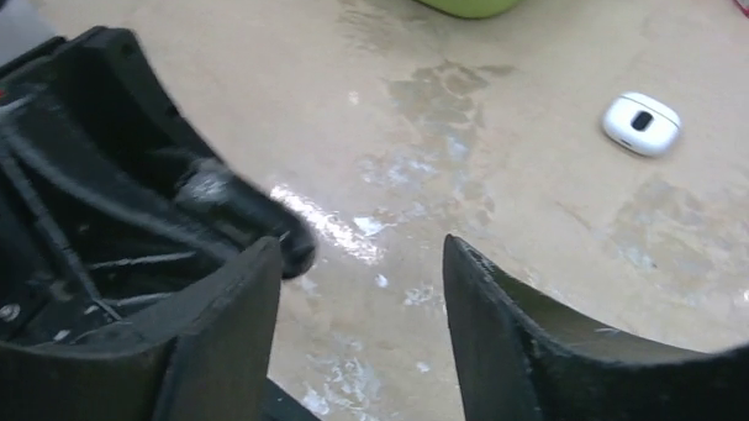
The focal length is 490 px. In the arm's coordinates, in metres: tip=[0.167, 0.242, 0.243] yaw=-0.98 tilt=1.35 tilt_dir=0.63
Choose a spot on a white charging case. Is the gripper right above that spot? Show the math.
White charging case: at (638, 120)
Going straight down, the gripper lands at: (411, 357)
Error right in the picture ~ 0.188 m
Error up in the picture ~ 0.170 m
Picture right, in the arm's axes = (cos(yaw), sin(yaw)) = (cos(-0.98), sin(-0.98)) = (0.557, -0.830)
Picture up, in the arm's axes = (-sin(yaw), cos(yaw)) = (0.830, 0.557)
Move = error right * picture right + error up * picture up = 0.188 * (0.557, -0.830) + 0.170 * (0.830, 0.557) = (0.246, -0.061) m
Target = tip + move = (0.167, 0.242) + (0.246, -0.061) = (0.413, 0.181) m
Distance to move = sqrt(0.246**2 + (-0.061)**2) = 0.253 m
Lined up (within 0.02 m)? 0.253 >= 0.02, so no
